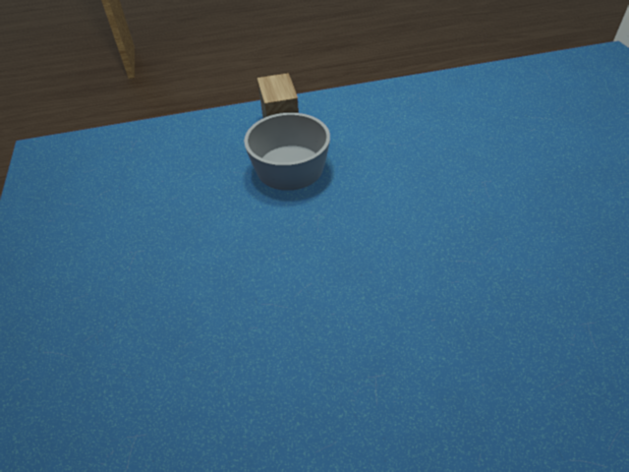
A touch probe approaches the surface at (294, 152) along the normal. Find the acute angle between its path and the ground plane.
90°

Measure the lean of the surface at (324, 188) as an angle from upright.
90°

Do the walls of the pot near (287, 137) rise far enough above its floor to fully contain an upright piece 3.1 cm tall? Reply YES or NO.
YES

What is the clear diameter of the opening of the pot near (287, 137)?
11.3 cm

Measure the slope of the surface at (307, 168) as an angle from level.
81°

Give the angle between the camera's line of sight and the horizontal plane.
48°

